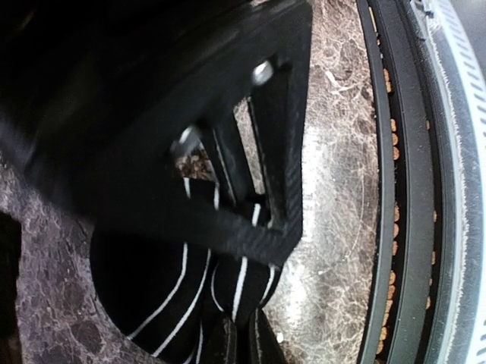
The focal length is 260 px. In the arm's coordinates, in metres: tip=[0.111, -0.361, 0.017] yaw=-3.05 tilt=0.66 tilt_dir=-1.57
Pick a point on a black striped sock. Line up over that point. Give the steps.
Black striped sock: pixel (175, 303)
Spot straight below the gripper: (240, 312)
Error right in the picture ~ -0.026 m
Error up in the picture ~ 0.006 m
Picture right, in the arm's axes = (cos(yaw), sin(yaw)) = (cos(-3.05), sin(-3.05)) = (-0.996, -0.091)
Picture up, in the arm's axes = (-sin(yaw), cos(yaw)) = (0.091, -0.996)
Move = error right * picture right + error up * picture up = -0.026 * (-0.996, -0.091) + 0.006 * (0.091, -0.996) = (0.026, -0.004) m
New position = tip + move = (0.111, -0.361) + (0.026, -0.004) = (0.137, -0.365) m
Length of the move = sqrt(0.026**2 + (-0.004)**2) = 0.026 m
Lined up before the move (within 0.02 m)? 0.026 >= 0.02, so no
